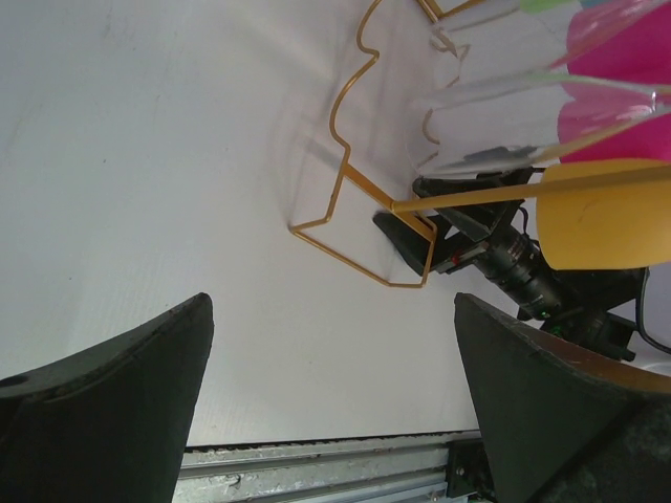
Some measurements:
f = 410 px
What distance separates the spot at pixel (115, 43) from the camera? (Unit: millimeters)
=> The spot at pixel (115, 43) sits about 262 millimeters away.
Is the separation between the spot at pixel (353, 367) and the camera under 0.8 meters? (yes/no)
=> yes
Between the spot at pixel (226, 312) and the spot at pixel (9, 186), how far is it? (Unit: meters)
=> It comes to 0.159 meters.
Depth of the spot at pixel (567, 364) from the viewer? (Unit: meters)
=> Approximately 0.082 meters.
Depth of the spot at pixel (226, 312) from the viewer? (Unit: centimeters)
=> The spot at pixel (226, 312) sits about 31.9 centimeters away.
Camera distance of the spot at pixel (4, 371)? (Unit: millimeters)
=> It's roughly 225 millimeters from the lens.
